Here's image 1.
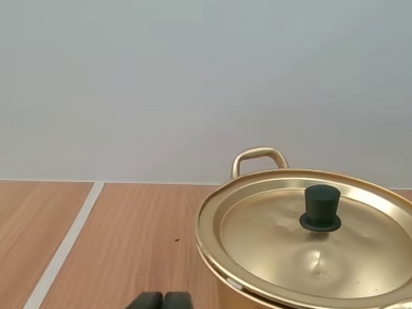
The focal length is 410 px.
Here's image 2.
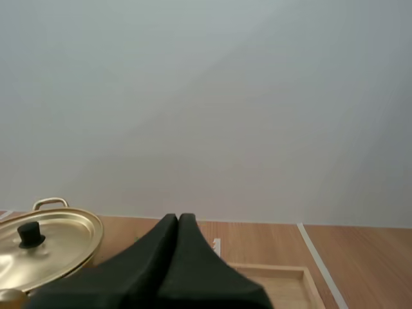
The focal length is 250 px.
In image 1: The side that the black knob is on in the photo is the right.
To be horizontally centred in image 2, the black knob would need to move right.
